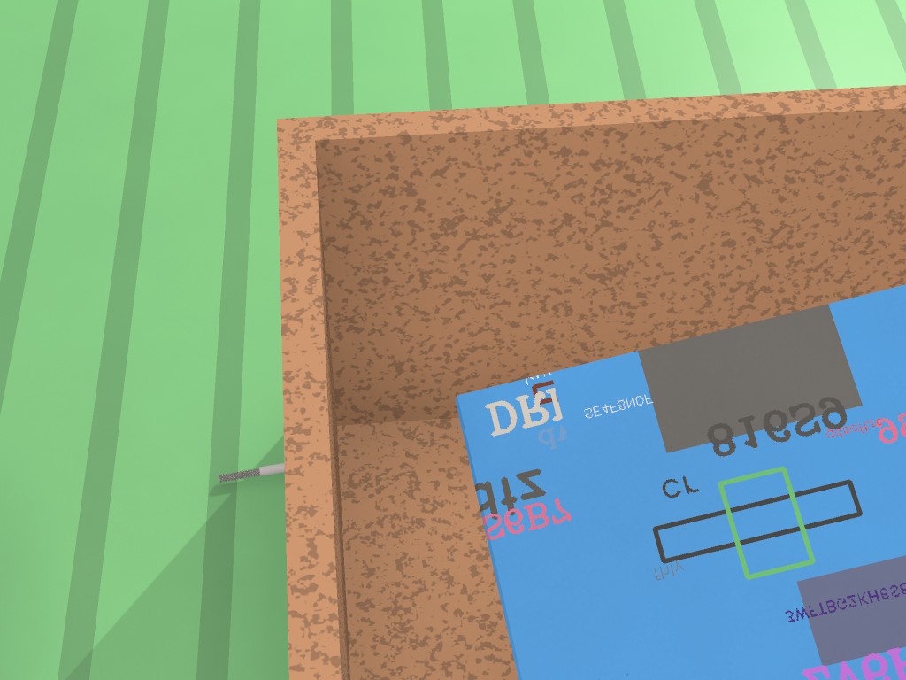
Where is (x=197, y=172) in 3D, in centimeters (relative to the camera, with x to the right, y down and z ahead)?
(-9.7, -6.3, 58.8)

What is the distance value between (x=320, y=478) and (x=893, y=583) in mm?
129

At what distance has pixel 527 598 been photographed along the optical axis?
1.166 feet

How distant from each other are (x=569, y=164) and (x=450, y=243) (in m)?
0.04

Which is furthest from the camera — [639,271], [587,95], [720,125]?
[587,95]

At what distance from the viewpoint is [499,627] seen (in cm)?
44.6

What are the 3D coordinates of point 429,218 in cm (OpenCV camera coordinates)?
(-0.7, -3.4, 43.7)

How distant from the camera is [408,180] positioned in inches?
16.76

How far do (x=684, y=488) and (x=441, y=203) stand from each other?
0.385ft

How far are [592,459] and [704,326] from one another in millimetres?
126

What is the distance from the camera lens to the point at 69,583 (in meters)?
0.46

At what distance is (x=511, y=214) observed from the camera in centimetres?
43.8

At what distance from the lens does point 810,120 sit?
0.42 m

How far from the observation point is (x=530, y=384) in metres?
0.38

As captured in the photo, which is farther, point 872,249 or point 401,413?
point 401,413

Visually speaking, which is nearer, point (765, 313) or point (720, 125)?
point (720, 125)

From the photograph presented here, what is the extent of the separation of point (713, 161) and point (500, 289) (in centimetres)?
7.3

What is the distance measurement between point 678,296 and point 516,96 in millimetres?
178

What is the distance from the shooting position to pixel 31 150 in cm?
59.6

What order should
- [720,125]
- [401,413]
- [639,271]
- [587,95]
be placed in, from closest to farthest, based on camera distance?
[720,125]
[639,271]
[401,413]
[587,95]

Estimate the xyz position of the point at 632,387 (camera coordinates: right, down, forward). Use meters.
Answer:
(0.043, 0.011, 0.371)

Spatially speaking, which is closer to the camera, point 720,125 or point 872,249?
point 720,125

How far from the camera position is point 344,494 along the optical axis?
47.9cm
